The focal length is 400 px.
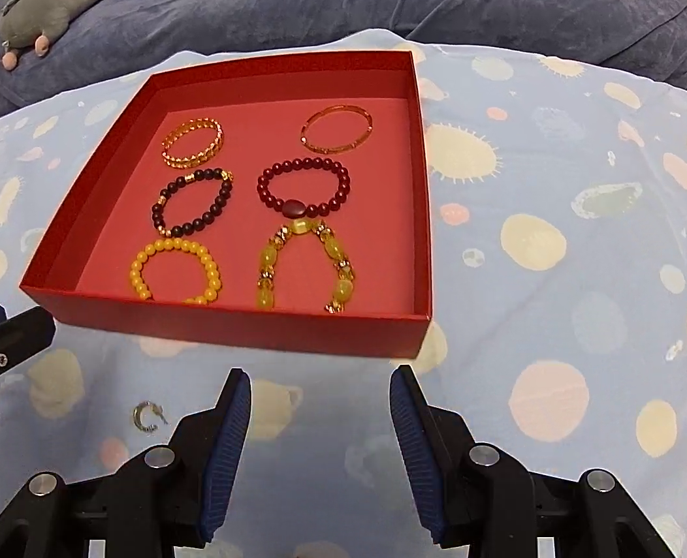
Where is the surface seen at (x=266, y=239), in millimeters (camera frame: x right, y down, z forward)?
(-50, -25, 258)

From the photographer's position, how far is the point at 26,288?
7.54 inches

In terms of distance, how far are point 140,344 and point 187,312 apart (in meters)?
0.066

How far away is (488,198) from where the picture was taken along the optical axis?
265mm

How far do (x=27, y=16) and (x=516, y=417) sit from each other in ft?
4.201

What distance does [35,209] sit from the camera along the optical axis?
0.996ft

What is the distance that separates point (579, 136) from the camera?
0.299 meters

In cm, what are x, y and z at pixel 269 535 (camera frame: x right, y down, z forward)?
(-3.4, 12.4, 16.5)

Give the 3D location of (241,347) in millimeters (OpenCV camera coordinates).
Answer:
(-56, 38, 218)

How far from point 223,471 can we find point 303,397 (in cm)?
12.5

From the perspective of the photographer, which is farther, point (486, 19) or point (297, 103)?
point (486, 19)

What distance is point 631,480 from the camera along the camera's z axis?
0.518 feet

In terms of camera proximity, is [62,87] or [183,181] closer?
[183,181]

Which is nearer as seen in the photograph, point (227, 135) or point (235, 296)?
point (235, 296)

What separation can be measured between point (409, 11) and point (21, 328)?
2.755 ft

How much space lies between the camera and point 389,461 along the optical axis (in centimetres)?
18.2

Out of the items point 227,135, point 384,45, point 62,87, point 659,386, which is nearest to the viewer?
point 659,386

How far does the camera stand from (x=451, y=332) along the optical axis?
21.6 cm

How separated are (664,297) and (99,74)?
109.6 centimetres

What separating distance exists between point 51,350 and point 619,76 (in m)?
0.629

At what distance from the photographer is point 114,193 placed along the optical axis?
0.943 ft

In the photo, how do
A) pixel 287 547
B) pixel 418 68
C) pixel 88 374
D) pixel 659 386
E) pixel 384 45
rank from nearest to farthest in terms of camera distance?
pixel 287 547 → pixel 659 386 → pixel 88 374 → pixel 418 68 → pixel 384 45

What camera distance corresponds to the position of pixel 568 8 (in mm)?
637
